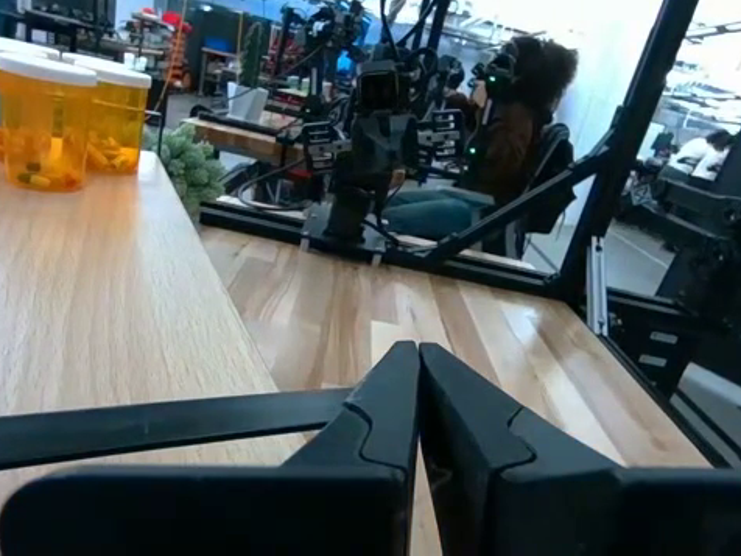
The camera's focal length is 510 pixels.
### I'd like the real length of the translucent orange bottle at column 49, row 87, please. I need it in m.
About 0.072 metres.

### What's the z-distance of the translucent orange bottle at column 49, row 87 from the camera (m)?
About 0.286 metres.

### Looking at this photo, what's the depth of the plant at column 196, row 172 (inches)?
About 23.3 inches.

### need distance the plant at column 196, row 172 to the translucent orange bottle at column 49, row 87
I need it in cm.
About 30.8 centimetres.

